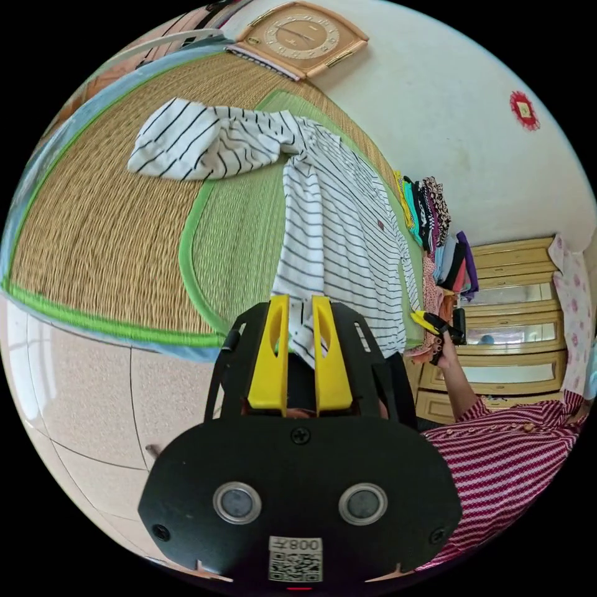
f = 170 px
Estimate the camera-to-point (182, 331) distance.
14.5 centimetres
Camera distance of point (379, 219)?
49.6 centimetres
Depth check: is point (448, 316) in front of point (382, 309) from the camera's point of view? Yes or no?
no
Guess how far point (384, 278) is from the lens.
46.1 centimetres
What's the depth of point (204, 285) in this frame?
16.2 centimetres
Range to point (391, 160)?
70.2 centimetres
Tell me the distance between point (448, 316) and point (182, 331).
178.9 centimetres
